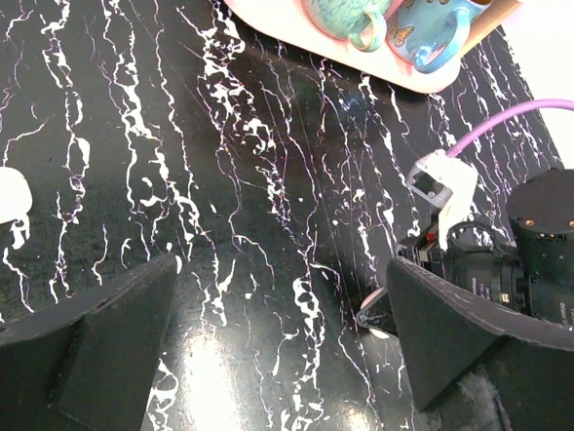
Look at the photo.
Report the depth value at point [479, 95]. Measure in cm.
64.0 cm
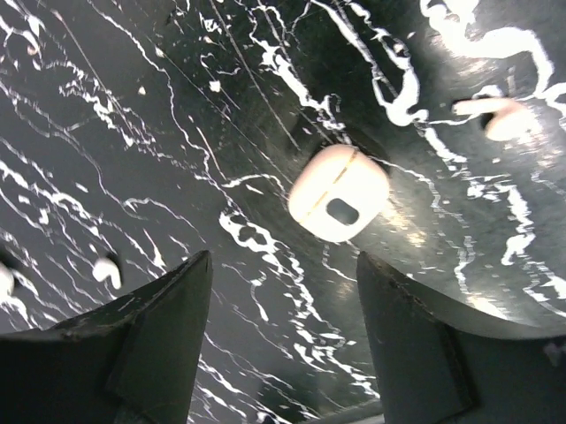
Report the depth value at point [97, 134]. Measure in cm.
23.1 cm
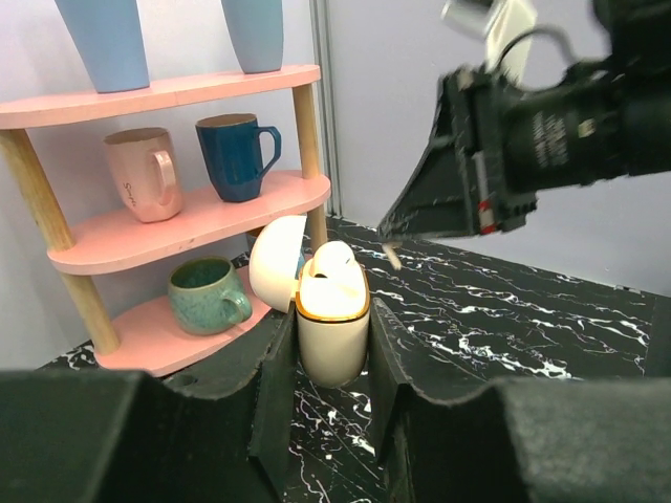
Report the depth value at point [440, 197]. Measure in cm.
27.2 cm
